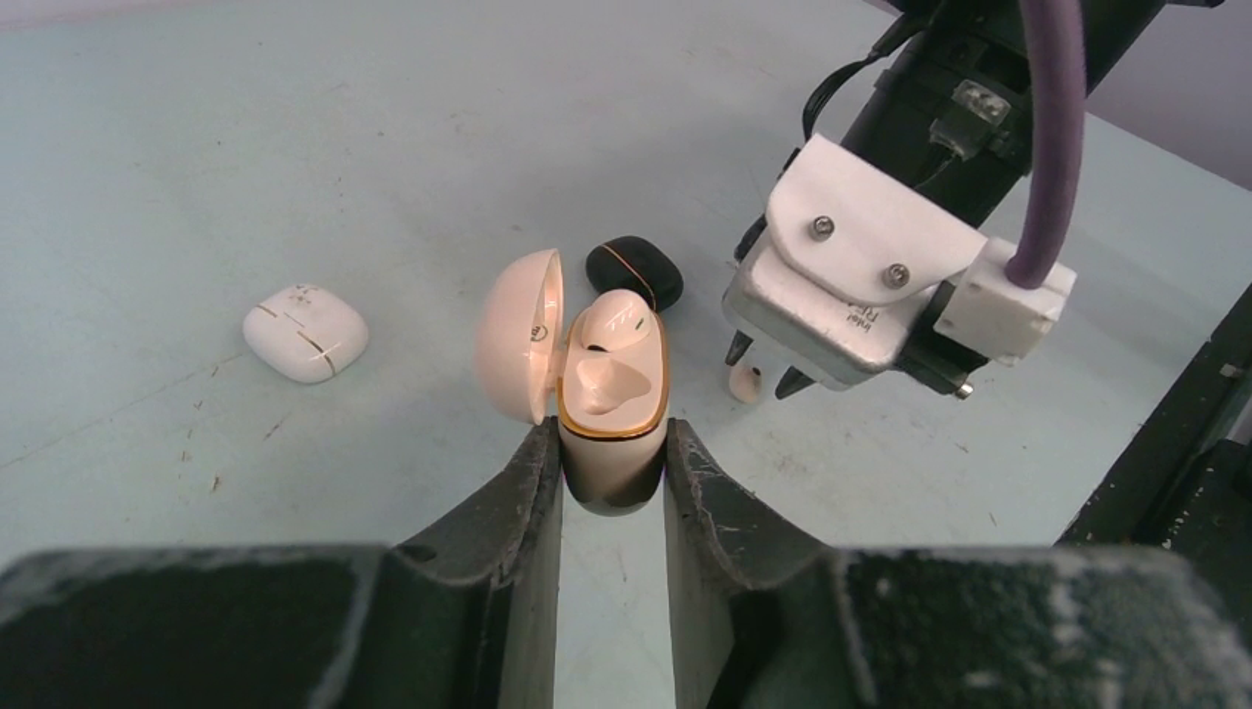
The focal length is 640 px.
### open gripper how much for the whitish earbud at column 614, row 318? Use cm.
1.5 centimetres

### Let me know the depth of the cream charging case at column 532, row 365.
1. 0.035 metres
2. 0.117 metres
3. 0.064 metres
2

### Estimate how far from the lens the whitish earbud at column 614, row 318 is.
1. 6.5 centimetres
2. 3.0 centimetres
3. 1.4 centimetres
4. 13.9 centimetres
4

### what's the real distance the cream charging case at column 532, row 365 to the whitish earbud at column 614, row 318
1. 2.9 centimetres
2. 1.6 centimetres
1

